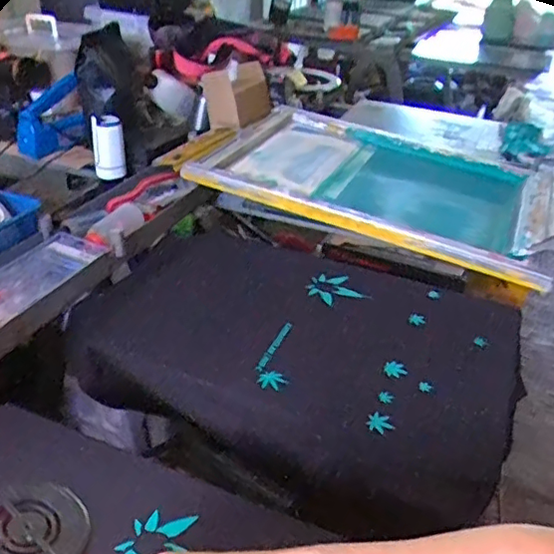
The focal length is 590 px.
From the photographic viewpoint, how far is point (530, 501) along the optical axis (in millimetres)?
1825

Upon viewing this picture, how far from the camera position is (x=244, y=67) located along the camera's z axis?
1.754 m

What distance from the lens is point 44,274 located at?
3.418 ft

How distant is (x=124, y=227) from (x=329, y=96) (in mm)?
1099

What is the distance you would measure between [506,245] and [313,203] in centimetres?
49.2

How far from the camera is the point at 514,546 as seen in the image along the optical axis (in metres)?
0.387

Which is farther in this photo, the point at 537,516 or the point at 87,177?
the point at 537,516

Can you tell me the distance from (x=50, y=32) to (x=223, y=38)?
0.505 meters

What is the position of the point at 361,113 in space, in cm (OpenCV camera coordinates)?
(29.5, -57.5, 206.9)

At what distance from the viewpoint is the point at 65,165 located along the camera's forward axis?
1539mm

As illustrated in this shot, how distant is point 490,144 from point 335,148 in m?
0.546

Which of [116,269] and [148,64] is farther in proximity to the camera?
[148,64]

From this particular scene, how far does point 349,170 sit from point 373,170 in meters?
0.115

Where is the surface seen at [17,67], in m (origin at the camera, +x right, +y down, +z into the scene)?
(-0.705, -0.570, 1.604)

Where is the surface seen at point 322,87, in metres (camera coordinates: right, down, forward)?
(0.154, -0.646, 2.008)

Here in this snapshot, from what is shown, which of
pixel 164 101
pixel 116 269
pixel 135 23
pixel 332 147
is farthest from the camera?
pixel 135 23

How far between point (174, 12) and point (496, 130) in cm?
116.3

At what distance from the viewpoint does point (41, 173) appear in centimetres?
153.5

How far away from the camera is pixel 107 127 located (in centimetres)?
130.8

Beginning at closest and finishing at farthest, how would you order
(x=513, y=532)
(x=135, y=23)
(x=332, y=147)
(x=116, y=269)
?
(x=513, y=532)
(x=116, y=269)
(x=332, y=147)
(x=135, y=23)

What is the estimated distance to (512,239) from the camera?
1.336 metres

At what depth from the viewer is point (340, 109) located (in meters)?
2.065

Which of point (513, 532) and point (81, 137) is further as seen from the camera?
point (81, 137)
